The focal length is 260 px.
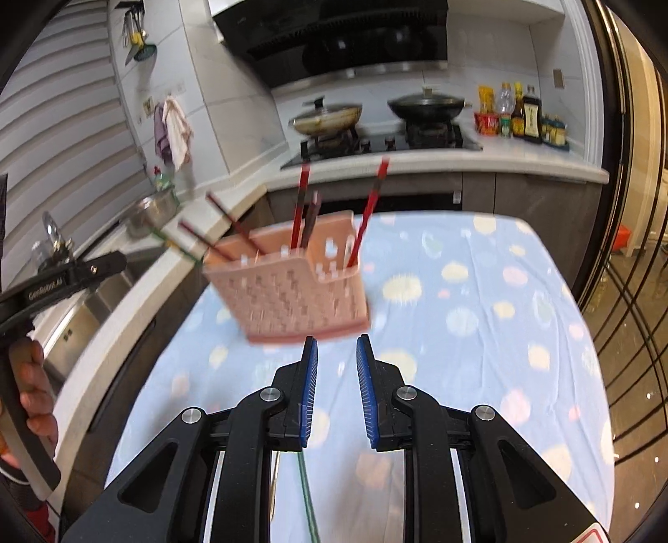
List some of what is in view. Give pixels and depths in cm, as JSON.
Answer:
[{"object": "green chopstick", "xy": [307, 497], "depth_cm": 19.0}]

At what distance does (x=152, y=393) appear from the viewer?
31.6cm

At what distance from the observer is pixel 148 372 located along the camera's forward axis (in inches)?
16.36

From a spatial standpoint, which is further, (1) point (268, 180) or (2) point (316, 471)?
(1) point (268, 180)

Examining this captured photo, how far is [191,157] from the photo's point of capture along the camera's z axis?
2.735 feet

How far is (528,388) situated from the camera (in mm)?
217

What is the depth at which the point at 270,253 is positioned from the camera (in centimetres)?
32.8

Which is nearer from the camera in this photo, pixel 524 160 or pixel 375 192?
pixel 375 192

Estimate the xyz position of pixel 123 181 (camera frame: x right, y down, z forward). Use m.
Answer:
(-0.931, -0.435, 0.789)

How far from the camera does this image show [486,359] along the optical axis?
26.4 centimetres

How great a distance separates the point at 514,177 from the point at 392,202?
43.7 cm

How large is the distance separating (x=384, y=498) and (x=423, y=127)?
1.12m

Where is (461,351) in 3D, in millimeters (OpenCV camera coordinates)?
(154, 87, 282)

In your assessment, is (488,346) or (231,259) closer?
(488,346)

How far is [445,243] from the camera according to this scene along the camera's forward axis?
450mm

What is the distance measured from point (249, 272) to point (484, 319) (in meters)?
0.30

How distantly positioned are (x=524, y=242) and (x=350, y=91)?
1.12 m

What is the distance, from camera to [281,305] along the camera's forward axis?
12.00 inches
